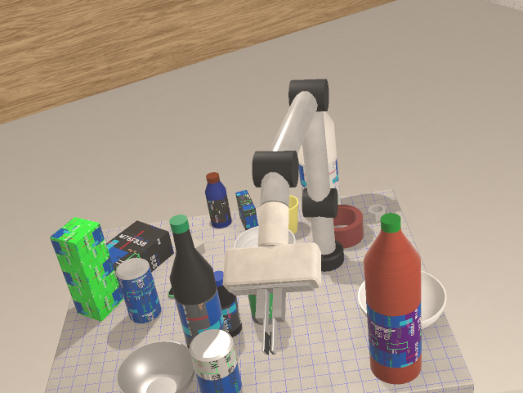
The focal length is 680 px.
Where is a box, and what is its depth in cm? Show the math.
Position in the image: (247, 210)
Opposite edges: (243, 191), (250, 228)
Apparent size = sqrt((250 - 243)^2 + (228 - 191)^2) = 38 px
True size: about 9.2 cm
Depth = focal length * true size / apparent size = 680 * 9.2 / 38 = 164.6 cm
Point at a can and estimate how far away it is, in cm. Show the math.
Position in the image: (215, 362)
Opposite edges: (193, 367), (236, 358)
Apparent size = sqrt((236 - 193)^2 + (367 - 358)^2) = 44 px
True size: about 7.2 cm
Depth = focal length * true size / apparent size = 680 * 7.2 / 44 = 111.3 cm
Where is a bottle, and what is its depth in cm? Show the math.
Position in the image: (217, 201)
Opposite edges: (206, 202), (227, 198)
Apparent size = sqrt((227 - 206)^2 + (202 - 198)^2) = 21 px
True size: about 4.9 cm
Depth = focal length * true size / apparent size = 680 * 4.9 / 21 = 158.7 cm
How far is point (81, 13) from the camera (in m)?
4.424
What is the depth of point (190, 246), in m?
1.124
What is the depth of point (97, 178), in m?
3.683
